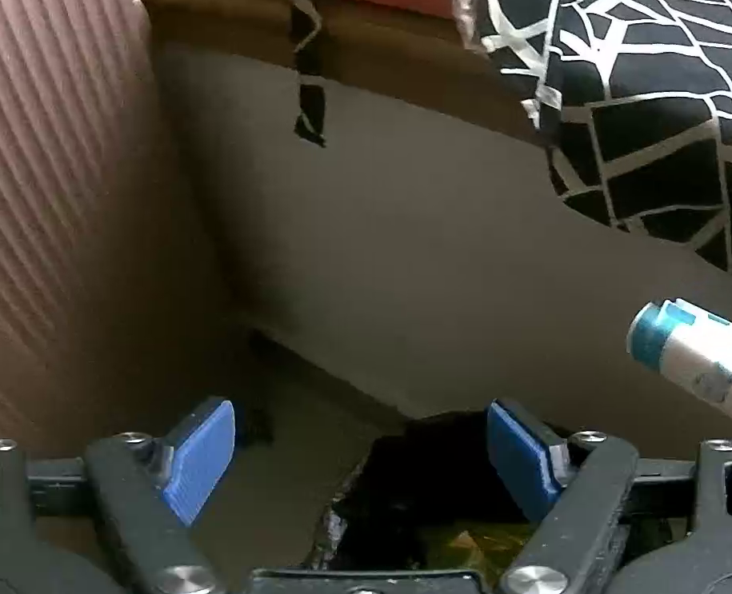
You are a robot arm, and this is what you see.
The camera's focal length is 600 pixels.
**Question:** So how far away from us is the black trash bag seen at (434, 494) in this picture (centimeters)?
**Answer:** 51.8 cm.

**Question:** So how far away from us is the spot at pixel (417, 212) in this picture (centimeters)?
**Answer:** 50.9 cm.

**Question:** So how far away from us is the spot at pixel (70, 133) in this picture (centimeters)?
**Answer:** 40.3 cm.

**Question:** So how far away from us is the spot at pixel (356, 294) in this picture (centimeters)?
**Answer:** 66.1 cm.

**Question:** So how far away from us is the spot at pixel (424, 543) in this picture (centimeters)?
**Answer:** 54.7 cm.

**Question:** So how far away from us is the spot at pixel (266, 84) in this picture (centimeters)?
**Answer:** 47.1 cm.

